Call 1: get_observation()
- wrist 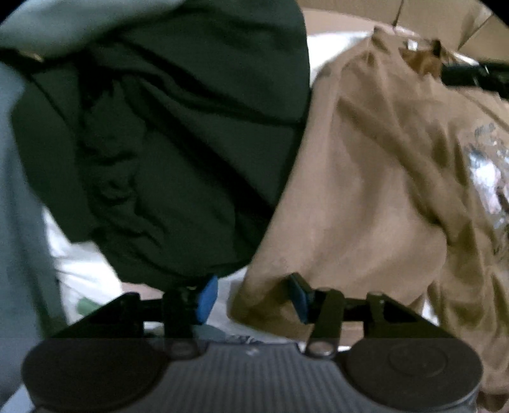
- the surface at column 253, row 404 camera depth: 4.2cm
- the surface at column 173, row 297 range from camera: 9.1cm
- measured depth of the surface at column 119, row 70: 11.6cm
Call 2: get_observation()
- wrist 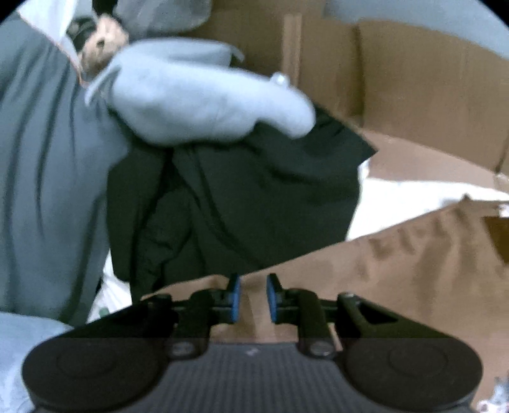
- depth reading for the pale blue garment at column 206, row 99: 19.4cm
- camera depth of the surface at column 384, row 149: 35.5cm
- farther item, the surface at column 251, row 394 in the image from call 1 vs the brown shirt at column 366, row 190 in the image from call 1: The brown shirt at column 366, row 190 in the image from call 1
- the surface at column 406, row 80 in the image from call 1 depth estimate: 19.7cm
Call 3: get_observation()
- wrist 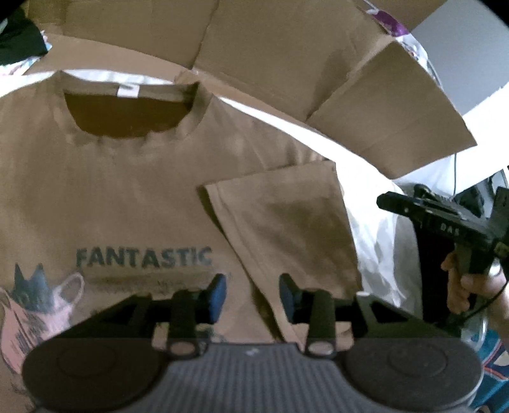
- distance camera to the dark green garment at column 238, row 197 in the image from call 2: 20.5cm
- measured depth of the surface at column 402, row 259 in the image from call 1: 16.4cm
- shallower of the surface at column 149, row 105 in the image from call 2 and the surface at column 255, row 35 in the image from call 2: The surface at column 149, row 105 in the image from call 2
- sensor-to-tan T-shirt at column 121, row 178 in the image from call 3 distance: 16.8cm
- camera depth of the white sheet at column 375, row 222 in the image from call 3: 31.3cm
